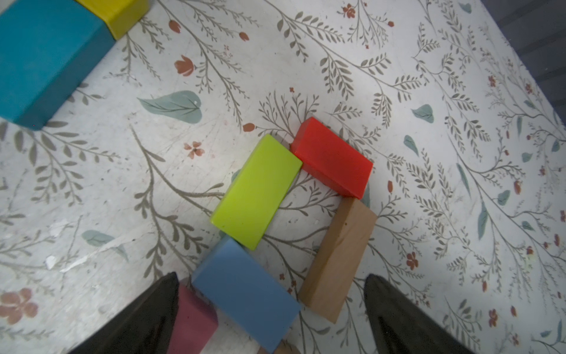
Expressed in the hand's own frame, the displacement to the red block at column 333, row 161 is four centimetres right, three centimetres up and six centimetres forward.
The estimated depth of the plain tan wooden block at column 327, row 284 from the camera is thirteen centimetres.
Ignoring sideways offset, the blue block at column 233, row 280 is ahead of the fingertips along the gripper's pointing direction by one centimetre.
